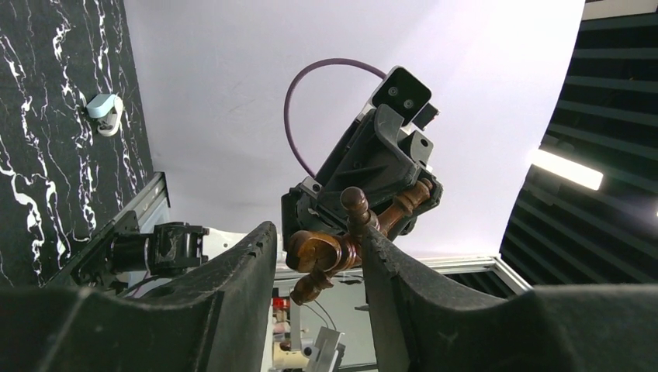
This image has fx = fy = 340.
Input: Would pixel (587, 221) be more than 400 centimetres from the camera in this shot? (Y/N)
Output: N
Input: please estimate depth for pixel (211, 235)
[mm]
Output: 547 millimetres, roughly.
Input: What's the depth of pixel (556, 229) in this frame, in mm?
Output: Roughly 2788 millimetres from the viewpoint.
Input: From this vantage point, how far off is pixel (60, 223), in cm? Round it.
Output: Approximately 42 centimetres.
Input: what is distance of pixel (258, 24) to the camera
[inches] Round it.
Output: Depth: 27 inches.
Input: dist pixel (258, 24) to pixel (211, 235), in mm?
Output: My estimate is 450 millimetres.
